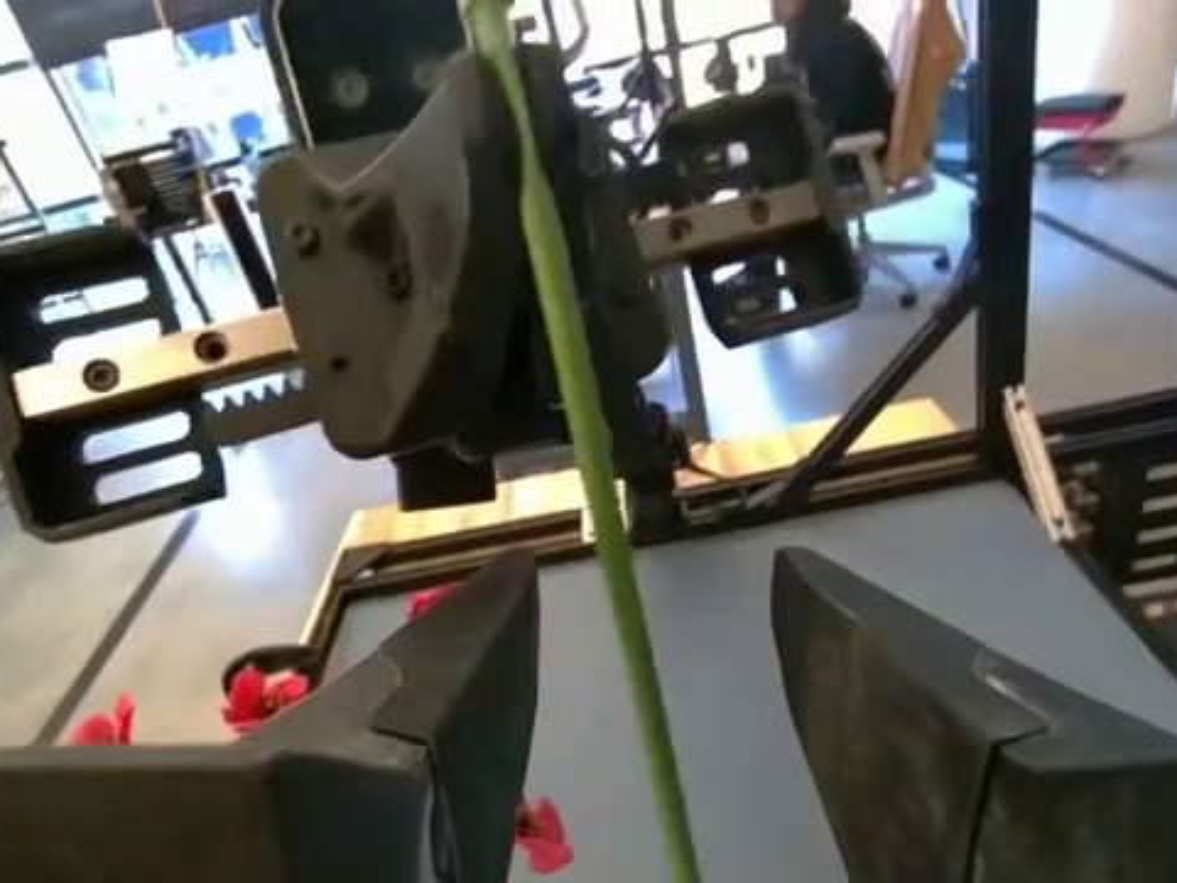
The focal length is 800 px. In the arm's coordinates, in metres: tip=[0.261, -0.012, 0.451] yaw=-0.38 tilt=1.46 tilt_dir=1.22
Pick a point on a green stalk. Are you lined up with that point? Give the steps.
Green stalk: at (501, 50)
Where the gripper would land if lowered straight down: below the image
Offset right in the image ≈ -0.007 m
Offset up in the image ≈ 0.026 m
Image right, in the arm's axes = (cos(yaw), sin(yaw)) = (cos(-0.38), sin(-0.38)) = (0.929, -0.371)
Image up, in the arm's axes = (-sin(yaw), cos(yaw)) = (0.371, 0.929)
Move = offset right * image right + offset up * image up = -0.007 * (0.929, -0.371) + 0.026 * (0.371, 0.929) = (0.003, 0.027) m
Goal = tip + move = (0.261, -0.012) + (0.003, 0.027) = (0.264, 0.015) m
Distance to move = sqrt(0.003^2 + 0.027^2) = 0.027 m
Lined up (within 0.02 m)? 0.027 >= 0.02, so no
